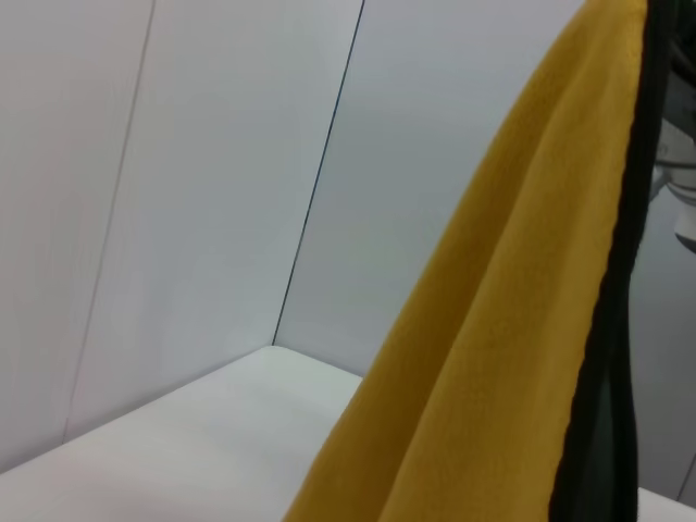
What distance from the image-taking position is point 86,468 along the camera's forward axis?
53.9cm

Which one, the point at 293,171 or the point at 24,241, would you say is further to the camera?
the point at 293,171

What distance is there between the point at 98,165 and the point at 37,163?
0.057 m

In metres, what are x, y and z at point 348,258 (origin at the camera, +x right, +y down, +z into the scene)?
(0.010, -0.008, 0.879)

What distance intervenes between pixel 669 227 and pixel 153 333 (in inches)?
22.94

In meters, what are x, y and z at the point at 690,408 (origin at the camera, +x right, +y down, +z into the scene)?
(0.409, 0.169, 0.785)

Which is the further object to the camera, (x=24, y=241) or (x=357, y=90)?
(x=357, y=90)

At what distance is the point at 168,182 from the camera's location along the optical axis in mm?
572

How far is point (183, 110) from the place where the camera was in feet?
1.832

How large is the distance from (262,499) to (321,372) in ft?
1.034

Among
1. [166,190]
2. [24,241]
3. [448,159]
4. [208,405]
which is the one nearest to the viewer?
[24,241]

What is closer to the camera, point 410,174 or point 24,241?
point 24,241

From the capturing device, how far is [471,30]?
0.805 meters

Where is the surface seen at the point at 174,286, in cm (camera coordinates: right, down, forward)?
(-16.0, 2.2, 63.7)

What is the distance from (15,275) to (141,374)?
215 millimetres

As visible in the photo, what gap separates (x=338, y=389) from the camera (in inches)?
32.65

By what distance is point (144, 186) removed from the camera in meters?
0.543

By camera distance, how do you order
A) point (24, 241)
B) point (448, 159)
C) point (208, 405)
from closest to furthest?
point (24, 241), point (208, 405), point (448, 159)

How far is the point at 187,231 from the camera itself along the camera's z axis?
2.052 feet

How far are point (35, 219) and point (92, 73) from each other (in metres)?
0.106

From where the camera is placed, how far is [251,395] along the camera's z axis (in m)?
0.749

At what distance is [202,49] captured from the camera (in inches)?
21.92

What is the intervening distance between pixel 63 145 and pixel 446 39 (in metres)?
0.520
